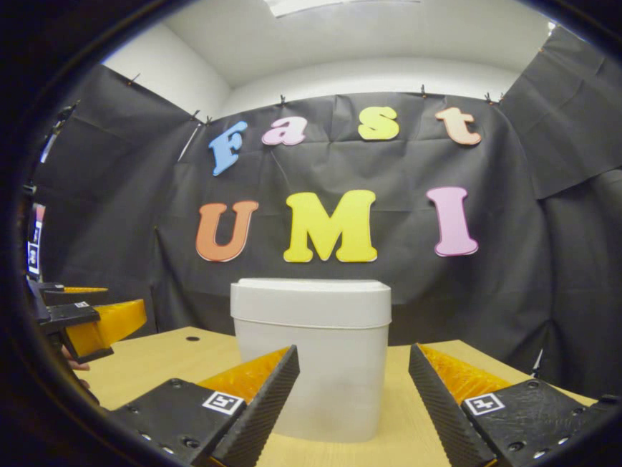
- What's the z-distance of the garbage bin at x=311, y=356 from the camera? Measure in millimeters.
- Roughly 227 millimetres.
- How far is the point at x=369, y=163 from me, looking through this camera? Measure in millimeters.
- Roughly 883 millimetres.
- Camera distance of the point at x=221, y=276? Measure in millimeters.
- Roughly 917 millimetres.
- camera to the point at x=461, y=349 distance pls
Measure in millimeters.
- Roughly 542 millimetres.
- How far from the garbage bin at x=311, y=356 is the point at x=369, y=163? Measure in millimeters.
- Roughly 850 millimetres.
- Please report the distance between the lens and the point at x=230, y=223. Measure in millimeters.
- Roughly 979 millimetres.
